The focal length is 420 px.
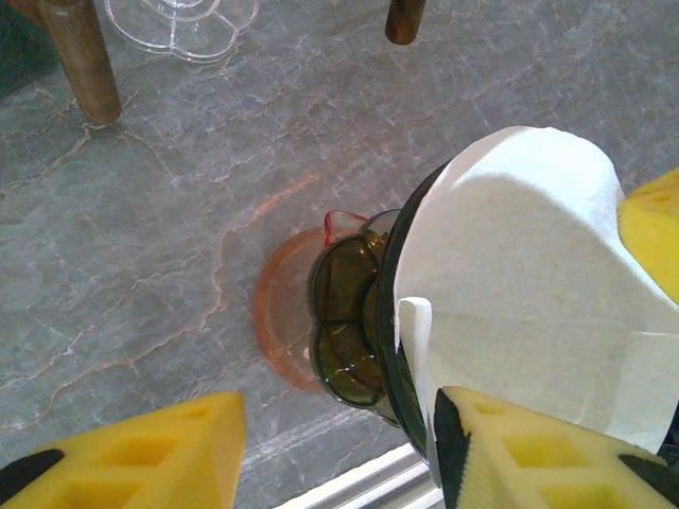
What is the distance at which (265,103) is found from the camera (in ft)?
0.89

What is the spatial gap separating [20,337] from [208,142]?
5.74 inches

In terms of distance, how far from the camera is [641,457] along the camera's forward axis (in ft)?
0.20

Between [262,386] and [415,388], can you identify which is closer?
[415,388]

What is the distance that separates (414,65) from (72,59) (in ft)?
0.77

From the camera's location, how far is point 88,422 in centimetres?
21.7

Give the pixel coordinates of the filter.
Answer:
(520, 277)

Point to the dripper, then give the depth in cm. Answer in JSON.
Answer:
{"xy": [350, 318], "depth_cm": 17.7}

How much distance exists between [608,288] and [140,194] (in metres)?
0.23

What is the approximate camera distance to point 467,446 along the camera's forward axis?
7.2cm

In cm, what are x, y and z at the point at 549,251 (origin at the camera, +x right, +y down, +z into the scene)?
(7.4, -0.1, 14.3)

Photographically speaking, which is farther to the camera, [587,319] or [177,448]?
[587,319]

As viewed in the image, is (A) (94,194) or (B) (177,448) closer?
(B) (177,448)

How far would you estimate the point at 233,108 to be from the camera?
0.867 ft

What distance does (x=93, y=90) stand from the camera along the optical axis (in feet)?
0.63

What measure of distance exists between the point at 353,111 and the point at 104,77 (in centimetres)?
16.1

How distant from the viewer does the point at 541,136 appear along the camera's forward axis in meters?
0.12

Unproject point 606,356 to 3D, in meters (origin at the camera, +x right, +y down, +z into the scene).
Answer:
(0.092, 0.034, 0.140)

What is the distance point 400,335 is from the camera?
0.333ft
